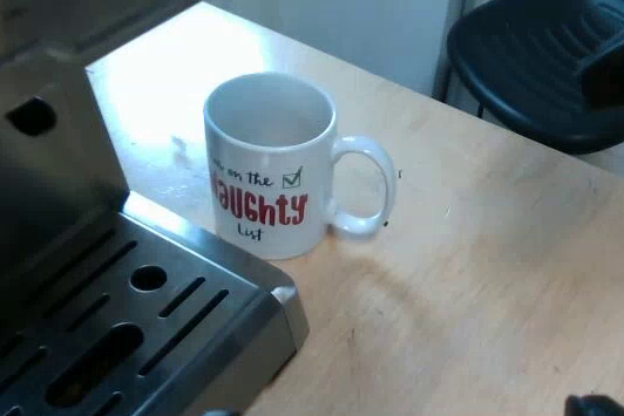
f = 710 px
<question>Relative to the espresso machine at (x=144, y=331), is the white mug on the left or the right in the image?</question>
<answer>right</answer>
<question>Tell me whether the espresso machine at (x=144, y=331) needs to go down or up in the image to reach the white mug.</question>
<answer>up</answer>
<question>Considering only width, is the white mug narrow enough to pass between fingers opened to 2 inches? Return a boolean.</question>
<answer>False</answer>
